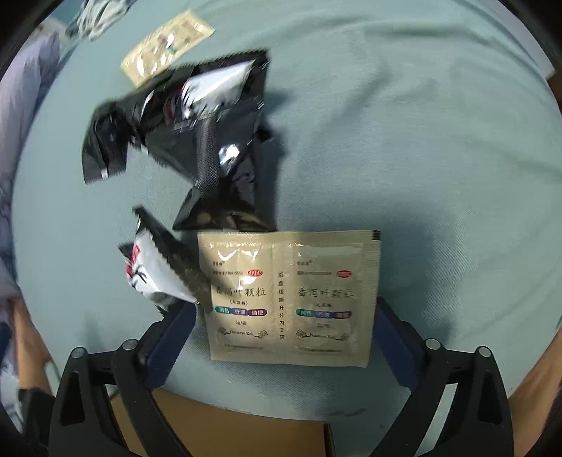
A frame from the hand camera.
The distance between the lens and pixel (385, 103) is 8.1 centimetres.
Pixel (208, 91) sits 6.3 centimetres from the camera.
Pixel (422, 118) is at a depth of 7.8 centimetres.
